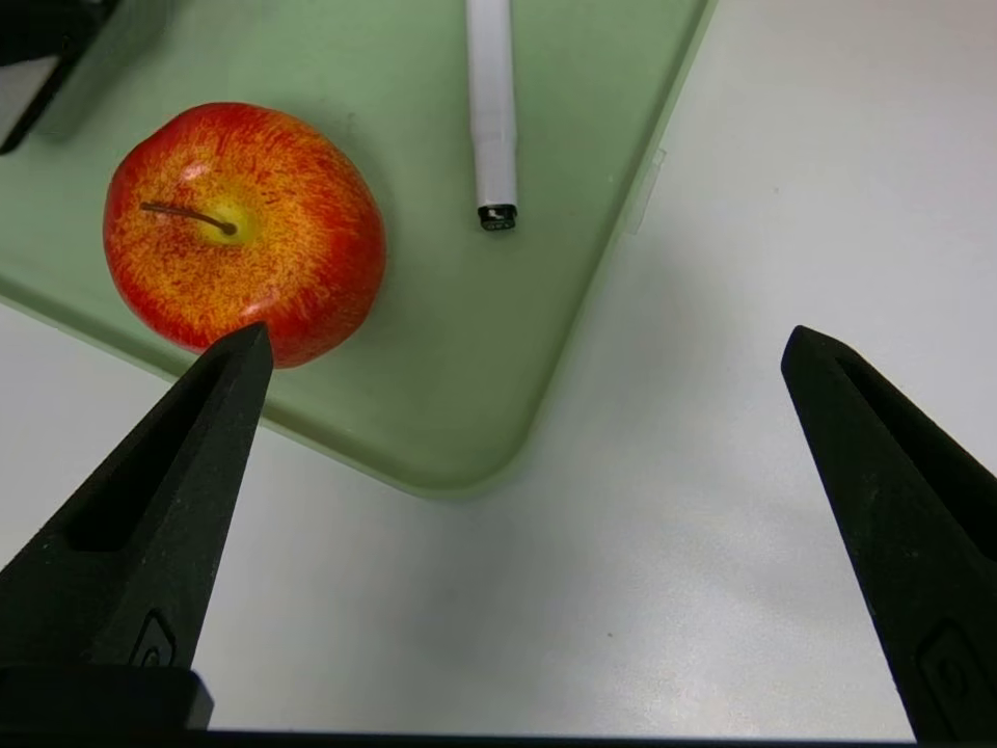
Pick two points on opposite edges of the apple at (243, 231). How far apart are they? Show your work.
Actual span ≈ 7.9 cm
Opposite edges: (105, 205), (384, 259)
Span in pixels = √((384 − 105)² + (259 − 205)²) = 284 px
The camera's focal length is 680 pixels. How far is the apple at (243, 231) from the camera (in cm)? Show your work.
Depth = focal length × actual span ÷ span in pixels = 680 × 7.9 ÷ 284 = 18.9 cm
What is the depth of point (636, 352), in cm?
22.8
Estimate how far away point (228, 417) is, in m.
0.10
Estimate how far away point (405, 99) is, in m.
0.25
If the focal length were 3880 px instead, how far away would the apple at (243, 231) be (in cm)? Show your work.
Depth = focal length × actual span ÷ span in pixels = 3880 × 7.9 ÷ 284 = 107.9 cm
